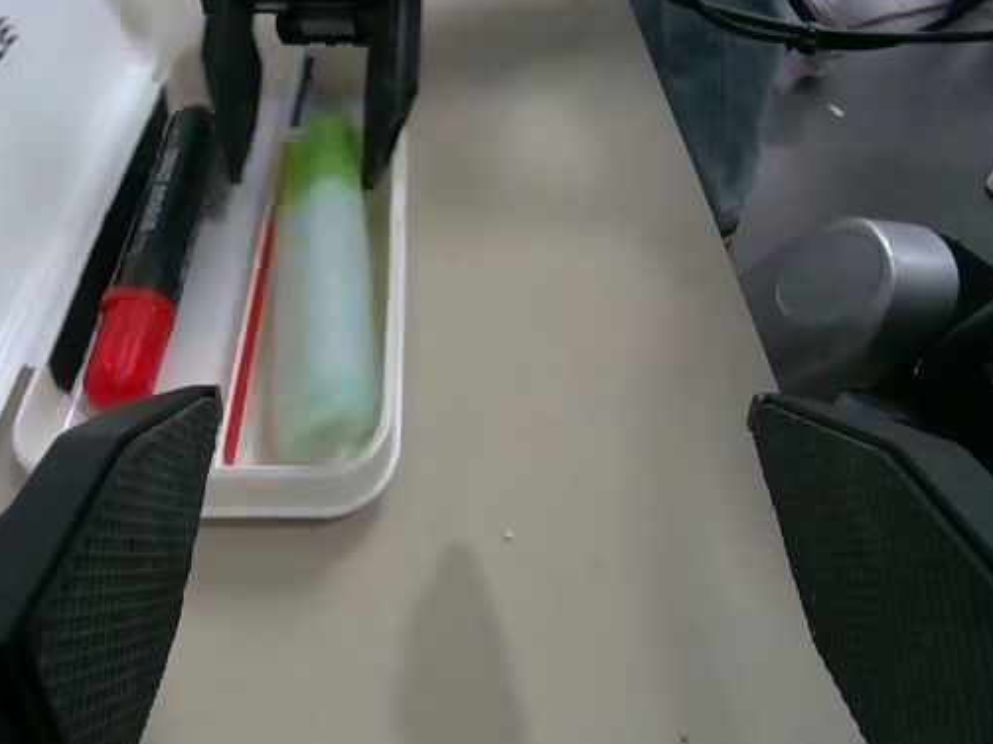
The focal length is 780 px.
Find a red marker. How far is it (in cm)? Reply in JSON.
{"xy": [149, 233], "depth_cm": 21.7}
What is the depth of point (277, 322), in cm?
20.7
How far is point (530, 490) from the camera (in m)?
0.178
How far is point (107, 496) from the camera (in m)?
0.070
